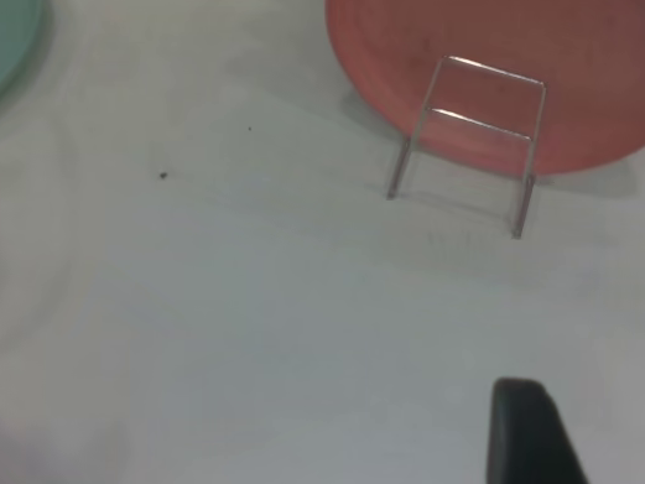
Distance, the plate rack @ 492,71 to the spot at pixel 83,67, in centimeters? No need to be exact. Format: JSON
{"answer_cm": 29}
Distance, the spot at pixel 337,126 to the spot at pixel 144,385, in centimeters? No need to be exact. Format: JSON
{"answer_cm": 21}
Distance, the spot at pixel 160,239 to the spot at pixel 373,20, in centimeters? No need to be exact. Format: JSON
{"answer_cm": 19}
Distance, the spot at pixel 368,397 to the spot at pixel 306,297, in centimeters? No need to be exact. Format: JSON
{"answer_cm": 7}
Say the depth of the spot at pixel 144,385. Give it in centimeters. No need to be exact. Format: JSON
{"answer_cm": 45}
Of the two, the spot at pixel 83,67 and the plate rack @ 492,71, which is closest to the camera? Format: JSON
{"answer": "plate rack @ 492,71"}
